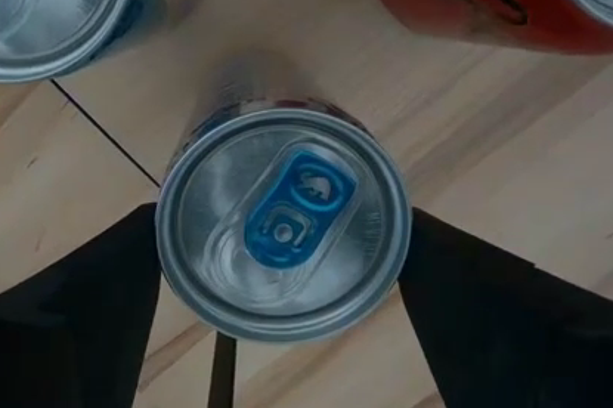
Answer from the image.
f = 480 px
**Question:** lateral offset of the blue-tab can at pixel x=282, y=231 from the end effector's fingertips. Use a full sentence.
**Answer:** With respect to the gripper tips, the lateral displacement of the blue-tab can at pixel x=282, y=231 is 0.3 cm to the left.

**Question:** What's the distance to the blue-tab can at pixel x=282, y=231 from the camera position? Use a full sentence.
**Answer:** The distance from the camera to the blue-tab can at pixel x=282, y=231 comes out to 9.6 cm.

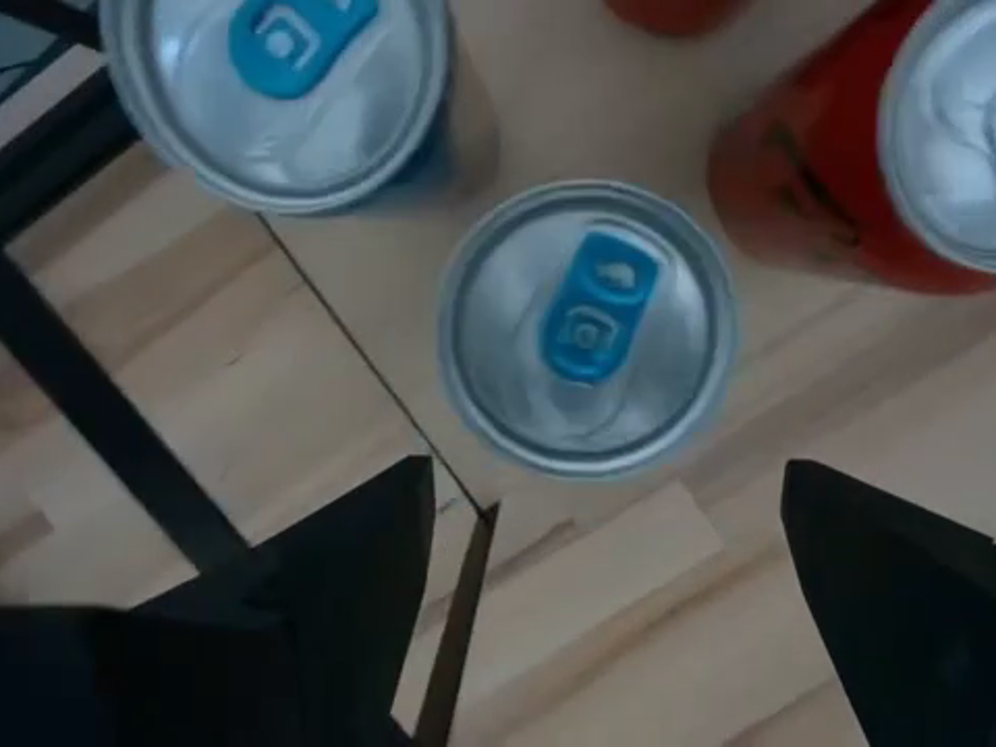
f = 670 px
**Question:** lateral offset of the red can at pixel x=976, y=144 from the end effector's fingertips. Use a full sentence.
**Answer:** With respect to the gripper tips, the lateral displacement of the red can at pixel x=976, y=144 is 6.1 cm to the right.

**Question:** What's the distance to the red can at pixel x=976, y=144 from the camera position? Use a full sentence.
**Answer:** The distance from the camera to the red can at pixel x=976, y=144 comes out to 11.6 cm.

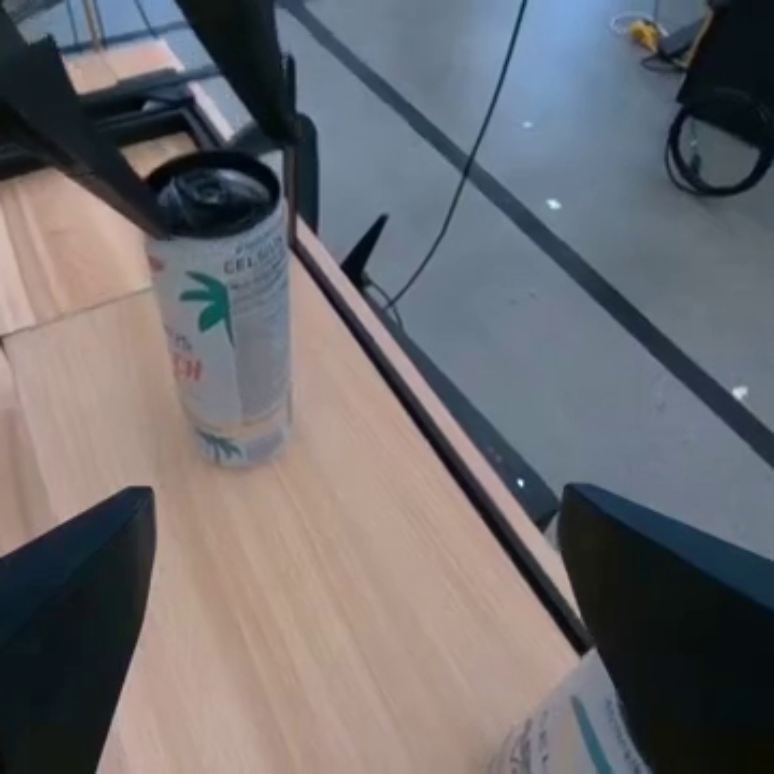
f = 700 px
**Question:** lateral offset of the white printed can at pixel x=224, y=312 from the end effector's fingertips. Use a full sentence.
**Answer:** With respect to the gripper tips, the lateral displacement of the white printed can at pixel x=224, y=312 is 4.1 cm to the left.

**Question:** What's the distance to the white printed can at pixel x=224, y=312 from the camera position? Use a full sentence.
**Answer:** The distance from the camera to the white printed can at pixel x=224, y=312 comes out to 27.8 cm.

